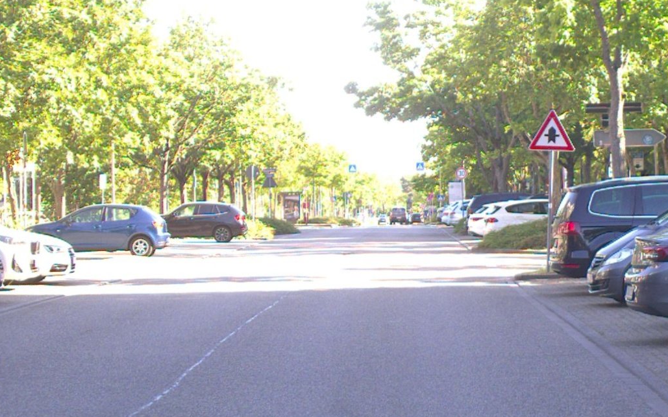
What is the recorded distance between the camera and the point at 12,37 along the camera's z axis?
196 feet

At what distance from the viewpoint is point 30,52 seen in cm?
6024

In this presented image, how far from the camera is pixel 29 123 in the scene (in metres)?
62.7

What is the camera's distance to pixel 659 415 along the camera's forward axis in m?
15.7
